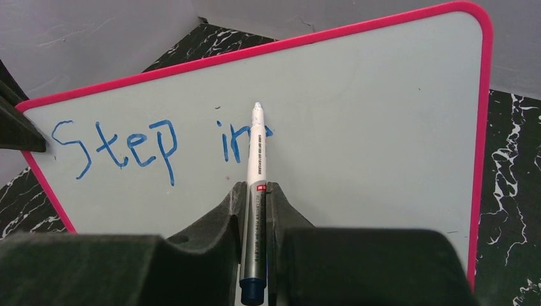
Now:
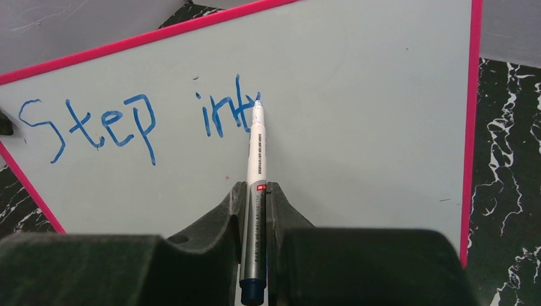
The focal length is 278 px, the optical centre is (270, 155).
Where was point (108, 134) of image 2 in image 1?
[132, 155]
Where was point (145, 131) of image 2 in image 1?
[166, 154]
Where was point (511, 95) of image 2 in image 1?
[516, 126]
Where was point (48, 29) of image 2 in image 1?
[71, 45]
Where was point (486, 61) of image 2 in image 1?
[491, 91]
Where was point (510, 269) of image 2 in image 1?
[515, 300]
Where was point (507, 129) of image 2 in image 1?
[511, 159]
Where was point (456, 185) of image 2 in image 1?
[461, 216]
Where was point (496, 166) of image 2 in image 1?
[501, 195]
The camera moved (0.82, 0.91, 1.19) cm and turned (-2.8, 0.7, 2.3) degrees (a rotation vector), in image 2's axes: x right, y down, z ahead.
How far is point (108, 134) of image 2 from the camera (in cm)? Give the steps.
Same point in image 1: (132, 155)
Lens distortion: small
Without the rotation = (132, 155) rotated by (2.8, -0.7, -2.3) degrees = (127, 147)
Disparity in x = 127 - 108 = 19 px
Pixels from centre = 127 - 270 = -143 px
Depth = (focal length · move right - pixels from centre · move ahead) / disparity = (278 · 0.82 - (-143) · 1.19) / 19 = (227.96 - (-170.17)) / 19 = 398.13 / 19 = 21.0 cm
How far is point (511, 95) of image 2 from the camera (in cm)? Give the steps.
Same point in image 1: (516, 126)
Lens distortion: small
Without the rotation = (516, 126) rotated by (2.8, -0.7, -2.3) degrees = (510, 103)
Disparity in y = 103 - 95 = 8 px, too small to triangulate
Depth by eye ≈ 39.1 cm
